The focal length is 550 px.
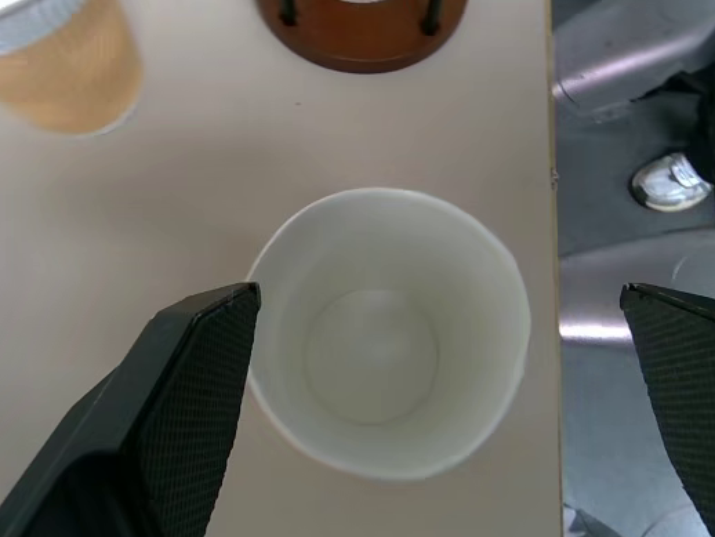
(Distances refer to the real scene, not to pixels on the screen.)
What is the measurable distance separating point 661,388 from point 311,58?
0.215m

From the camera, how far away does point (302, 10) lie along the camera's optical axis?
0.251m

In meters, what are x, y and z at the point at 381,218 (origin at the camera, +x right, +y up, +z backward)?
(0.007, 0.014, -0.158)

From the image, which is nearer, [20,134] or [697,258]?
[20,134]

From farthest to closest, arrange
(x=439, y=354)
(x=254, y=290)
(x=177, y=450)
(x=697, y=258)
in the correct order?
(x=697, y=258), (x=439, y=354), (x=254, y=290), (x=177, y=450)

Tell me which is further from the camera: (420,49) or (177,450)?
(420,49)

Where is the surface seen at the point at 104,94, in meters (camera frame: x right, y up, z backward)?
(-0.098, 0.068, -0.213)

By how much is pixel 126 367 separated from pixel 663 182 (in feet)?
3.616

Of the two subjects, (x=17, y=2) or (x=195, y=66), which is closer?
(x=17, y=2)

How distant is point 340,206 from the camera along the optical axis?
0.149 metres

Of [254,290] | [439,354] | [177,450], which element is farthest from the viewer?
[439,354]

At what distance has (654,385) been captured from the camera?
0.092 meters

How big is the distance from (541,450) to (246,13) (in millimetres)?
244

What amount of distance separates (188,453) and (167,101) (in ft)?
0.718

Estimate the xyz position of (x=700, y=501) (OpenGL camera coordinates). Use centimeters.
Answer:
(5.1, -3.5, -7.9)

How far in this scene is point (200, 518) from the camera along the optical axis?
76mm

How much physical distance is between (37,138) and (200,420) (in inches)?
8.90

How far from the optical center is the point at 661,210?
101.8cm

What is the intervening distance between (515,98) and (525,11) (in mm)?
48

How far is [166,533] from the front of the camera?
0.219ft

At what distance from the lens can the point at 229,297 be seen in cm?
9.4

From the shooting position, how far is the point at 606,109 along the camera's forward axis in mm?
443

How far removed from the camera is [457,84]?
0.855ft
